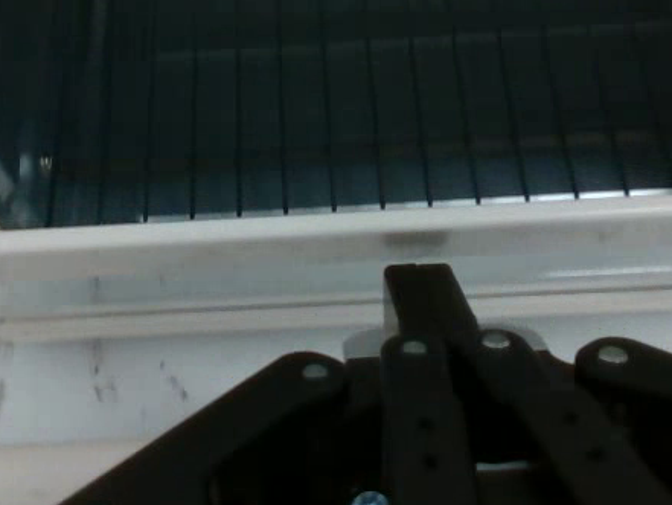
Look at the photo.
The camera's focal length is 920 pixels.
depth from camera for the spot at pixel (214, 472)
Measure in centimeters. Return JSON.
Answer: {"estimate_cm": 11.9}
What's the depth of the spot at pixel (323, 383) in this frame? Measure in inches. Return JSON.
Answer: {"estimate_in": 5.4}
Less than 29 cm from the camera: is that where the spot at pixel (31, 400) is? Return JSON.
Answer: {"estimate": false}
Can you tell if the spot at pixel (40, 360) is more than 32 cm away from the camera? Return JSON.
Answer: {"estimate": true}
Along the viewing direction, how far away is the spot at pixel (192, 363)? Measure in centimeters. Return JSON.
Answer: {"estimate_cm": 48.0}
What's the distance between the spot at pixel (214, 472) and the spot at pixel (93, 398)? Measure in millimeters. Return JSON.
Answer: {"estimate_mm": 373}
